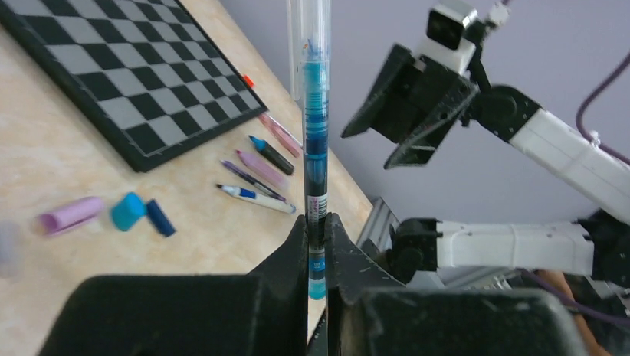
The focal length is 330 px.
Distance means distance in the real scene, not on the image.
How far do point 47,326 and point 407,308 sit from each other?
0.29 metres

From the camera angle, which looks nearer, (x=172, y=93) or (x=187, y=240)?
(x=187, y=240)

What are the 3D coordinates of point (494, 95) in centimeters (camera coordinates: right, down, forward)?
(21.6, -9.9, 39.3)

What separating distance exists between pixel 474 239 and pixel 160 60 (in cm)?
51.1

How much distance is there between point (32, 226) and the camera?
25.6 centimetres

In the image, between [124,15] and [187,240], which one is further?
[124,15]

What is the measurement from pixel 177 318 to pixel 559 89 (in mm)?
833

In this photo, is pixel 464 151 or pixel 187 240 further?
pixel 464 151

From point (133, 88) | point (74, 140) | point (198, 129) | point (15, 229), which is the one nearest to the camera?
point (15, 229)

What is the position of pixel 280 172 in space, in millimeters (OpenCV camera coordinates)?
(-59, -9, 564)

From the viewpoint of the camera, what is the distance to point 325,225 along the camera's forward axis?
133mm

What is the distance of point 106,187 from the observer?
319 millimetres

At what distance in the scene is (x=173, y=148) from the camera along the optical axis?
0.38 m

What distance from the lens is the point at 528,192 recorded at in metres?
0.74

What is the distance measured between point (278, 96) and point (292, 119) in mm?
63

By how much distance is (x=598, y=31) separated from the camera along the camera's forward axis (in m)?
0.61

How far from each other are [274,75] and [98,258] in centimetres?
59.5

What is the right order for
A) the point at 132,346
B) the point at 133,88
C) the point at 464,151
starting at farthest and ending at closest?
the point at 464,151 > the point at 133,88 > the point at 132,346

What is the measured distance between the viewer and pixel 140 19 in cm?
46.7

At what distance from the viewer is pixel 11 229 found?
0.806 ft

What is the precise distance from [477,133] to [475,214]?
19.9 cm

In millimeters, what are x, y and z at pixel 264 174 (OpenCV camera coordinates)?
(-78, -5, 516)

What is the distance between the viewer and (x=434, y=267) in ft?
1.62
